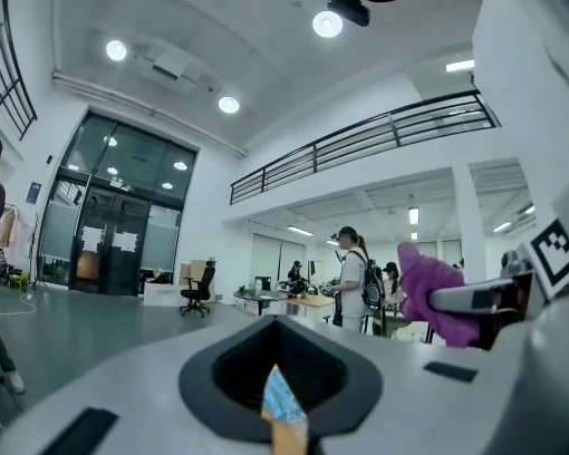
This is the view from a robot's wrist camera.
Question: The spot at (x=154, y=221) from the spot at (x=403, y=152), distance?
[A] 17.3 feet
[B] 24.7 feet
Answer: [A] 17.3 feet

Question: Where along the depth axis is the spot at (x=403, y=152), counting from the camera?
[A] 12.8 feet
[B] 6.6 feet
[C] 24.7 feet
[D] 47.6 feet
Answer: [B] 6.6 feet

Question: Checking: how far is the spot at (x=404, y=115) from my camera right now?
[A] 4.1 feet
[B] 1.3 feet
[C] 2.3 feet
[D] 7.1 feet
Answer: [D] 7.1 feet

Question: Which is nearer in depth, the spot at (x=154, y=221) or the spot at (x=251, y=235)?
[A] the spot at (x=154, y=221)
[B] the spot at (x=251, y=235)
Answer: [A] the spot at (x=154, y=221)

